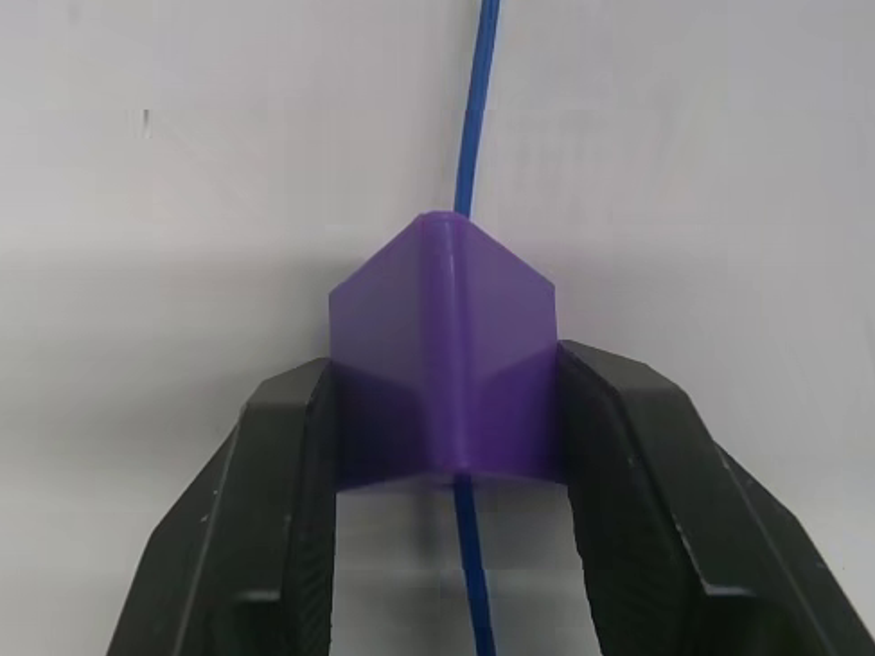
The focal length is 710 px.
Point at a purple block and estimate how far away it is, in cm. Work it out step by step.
Position in the image: (442, 363)
Edge pixels: (438, 212), (449, 474)
Size in the image = sqrt((449 - 438)^2 + (474 - 212)^2) = 262 px
Physical size: about 3.0 cm
Distance from the camera = focal length * physical size / size in the image = 710 * 3.0 / 262 = 8.1 cm
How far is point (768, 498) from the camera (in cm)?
6.3
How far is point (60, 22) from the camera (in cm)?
13.0
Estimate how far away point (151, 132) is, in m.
0.122
